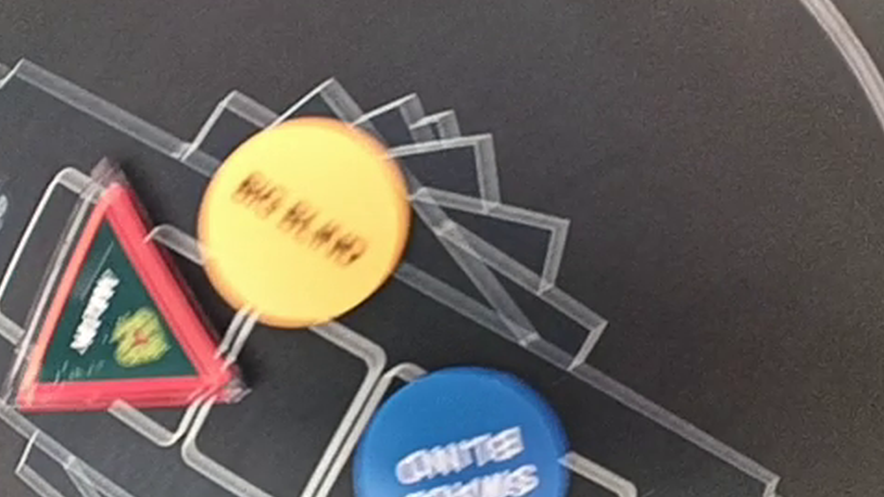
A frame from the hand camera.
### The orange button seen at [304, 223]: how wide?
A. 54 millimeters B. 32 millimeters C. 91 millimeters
A. 54 millimeters

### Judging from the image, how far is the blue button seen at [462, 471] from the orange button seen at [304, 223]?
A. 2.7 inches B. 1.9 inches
A. 2.7 inches

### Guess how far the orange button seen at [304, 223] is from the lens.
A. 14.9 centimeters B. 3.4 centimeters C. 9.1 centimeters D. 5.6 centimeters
A. 14.9 centimeters

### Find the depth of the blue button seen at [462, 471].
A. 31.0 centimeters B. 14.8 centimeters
B. 14.8 centimeters

